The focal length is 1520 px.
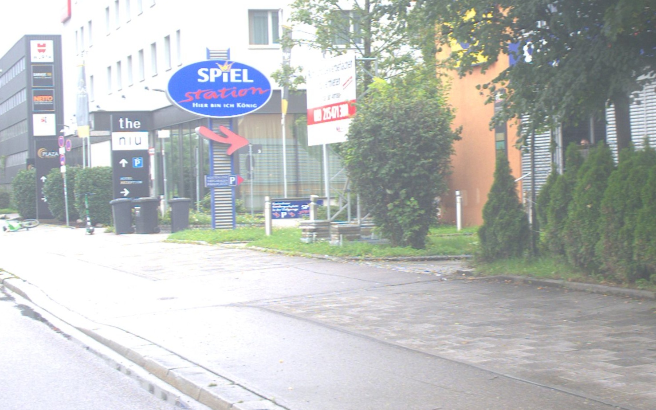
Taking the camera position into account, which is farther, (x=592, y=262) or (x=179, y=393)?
(x=592, y=262)

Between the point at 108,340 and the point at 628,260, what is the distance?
5446 millimetres

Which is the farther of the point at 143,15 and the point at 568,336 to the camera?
the point at 143,15

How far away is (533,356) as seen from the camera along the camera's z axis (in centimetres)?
1172

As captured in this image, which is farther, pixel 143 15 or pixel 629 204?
pixel 143 15

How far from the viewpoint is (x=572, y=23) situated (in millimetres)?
18031

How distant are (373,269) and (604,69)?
5608 millimetres

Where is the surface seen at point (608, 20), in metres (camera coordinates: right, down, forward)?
(3.37, -2.20, 18.23)

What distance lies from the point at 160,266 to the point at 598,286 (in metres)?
12.9

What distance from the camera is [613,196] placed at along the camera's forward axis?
52.0 feet

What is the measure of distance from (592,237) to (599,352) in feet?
15.1

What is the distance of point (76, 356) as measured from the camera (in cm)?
1450

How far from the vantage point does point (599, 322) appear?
13721mm

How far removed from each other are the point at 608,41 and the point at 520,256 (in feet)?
9.20

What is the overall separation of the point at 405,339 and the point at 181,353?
6.51ft

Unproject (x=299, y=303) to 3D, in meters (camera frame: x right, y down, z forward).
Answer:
(-0.33, 1.14, 17.65)

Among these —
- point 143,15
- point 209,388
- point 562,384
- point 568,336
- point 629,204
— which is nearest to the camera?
point 562,384

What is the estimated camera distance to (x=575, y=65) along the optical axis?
19.4 metres

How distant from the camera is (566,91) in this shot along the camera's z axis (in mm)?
18792

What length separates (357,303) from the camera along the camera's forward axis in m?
16.9

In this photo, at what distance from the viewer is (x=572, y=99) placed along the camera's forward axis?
18181 millimetres

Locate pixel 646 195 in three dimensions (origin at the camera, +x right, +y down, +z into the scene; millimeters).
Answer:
(3159, -95, 15004)

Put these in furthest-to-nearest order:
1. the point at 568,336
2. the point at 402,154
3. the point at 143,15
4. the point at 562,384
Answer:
the point at 143,15
the point at 402,154
the point at 568,336
the point at 562,384
